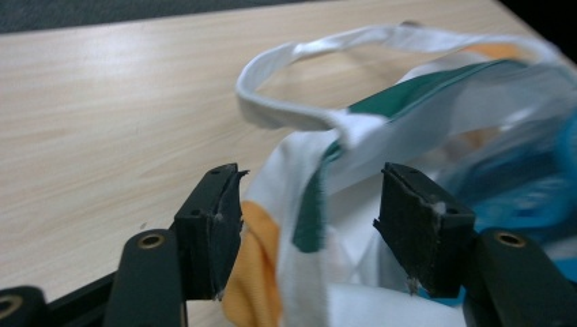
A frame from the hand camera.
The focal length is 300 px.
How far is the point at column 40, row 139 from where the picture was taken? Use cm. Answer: 20.7
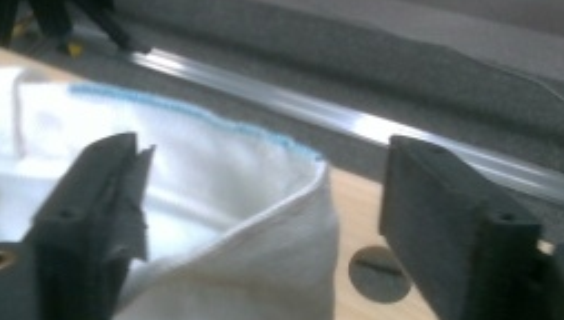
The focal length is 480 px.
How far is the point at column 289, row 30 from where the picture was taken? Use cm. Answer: 162.9
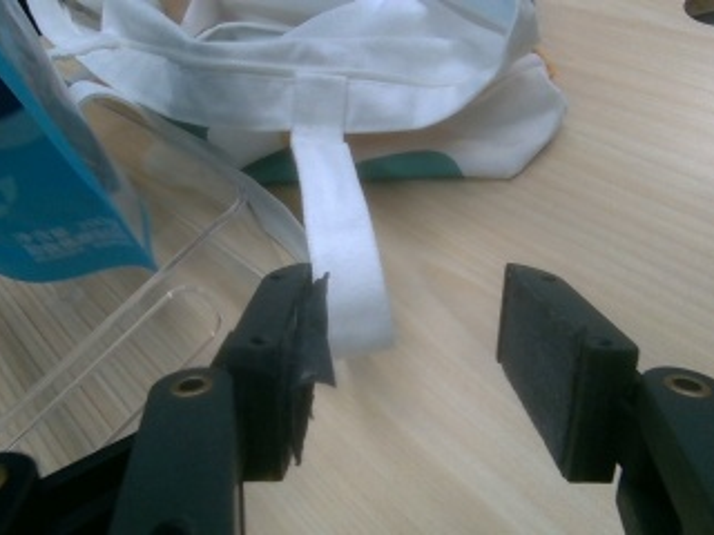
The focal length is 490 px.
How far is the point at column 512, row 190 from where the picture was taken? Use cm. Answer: 24.4
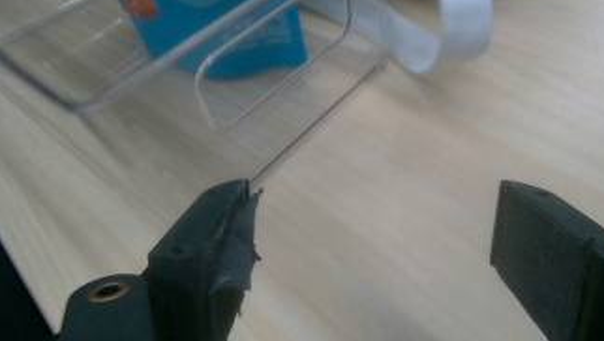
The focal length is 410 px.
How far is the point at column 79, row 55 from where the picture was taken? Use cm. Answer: 29.3
